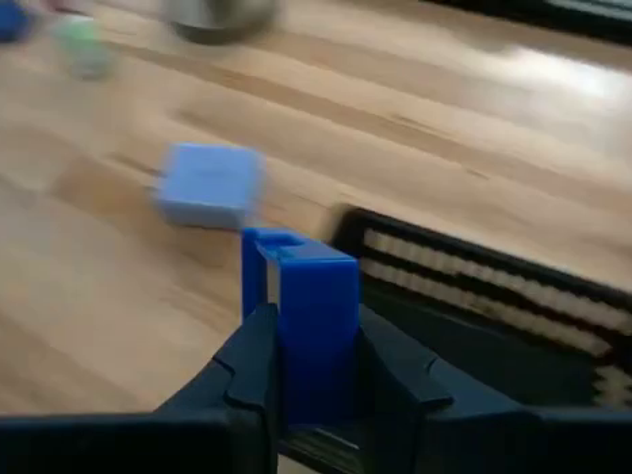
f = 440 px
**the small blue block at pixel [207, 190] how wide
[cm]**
5.7 centimeters

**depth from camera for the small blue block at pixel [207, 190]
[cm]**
25.4 centimeters

